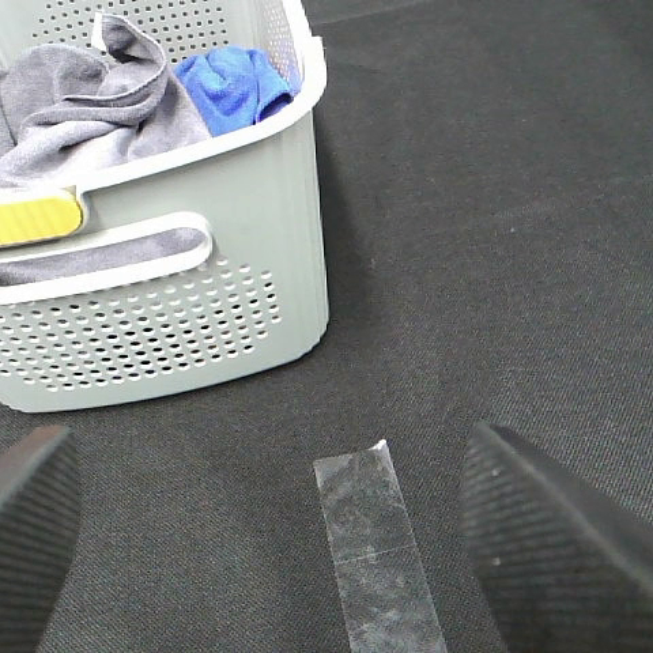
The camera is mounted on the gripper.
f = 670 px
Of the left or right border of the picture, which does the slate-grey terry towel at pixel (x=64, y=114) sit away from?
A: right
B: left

A

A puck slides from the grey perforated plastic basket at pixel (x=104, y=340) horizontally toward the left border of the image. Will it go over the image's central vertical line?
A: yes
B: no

B

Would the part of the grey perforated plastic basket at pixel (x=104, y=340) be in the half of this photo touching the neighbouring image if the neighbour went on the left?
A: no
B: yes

B

